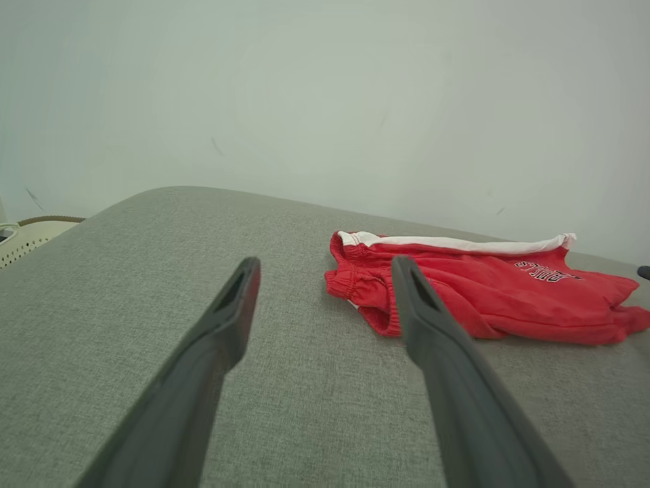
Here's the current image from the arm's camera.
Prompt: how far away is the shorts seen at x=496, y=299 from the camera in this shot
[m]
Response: 0.250 metres.

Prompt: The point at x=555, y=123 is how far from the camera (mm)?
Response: 530 millimetres.

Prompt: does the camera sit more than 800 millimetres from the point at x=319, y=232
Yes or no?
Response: No.

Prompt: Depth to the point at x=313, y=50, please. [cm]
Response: 52.0 centimetres.

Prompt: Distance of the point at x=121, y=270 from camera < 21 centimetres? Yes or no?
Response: No.

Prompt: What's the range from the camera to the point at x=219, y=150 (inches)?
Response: 23.8 inches.

